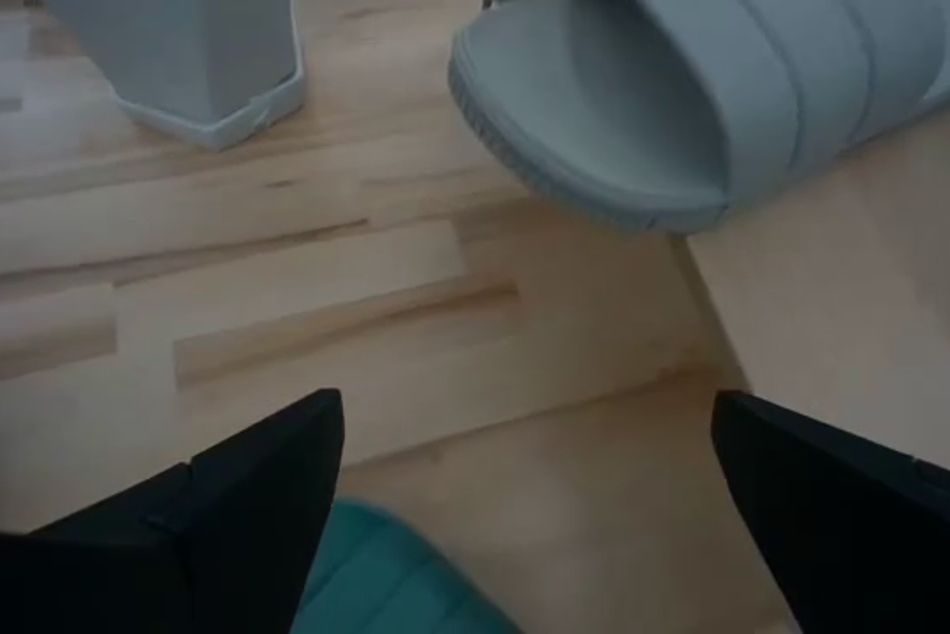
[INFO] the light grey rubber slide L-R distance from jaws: Right by 5.0cm
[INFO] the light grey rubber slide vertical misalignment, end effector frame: Up by 5.8cm
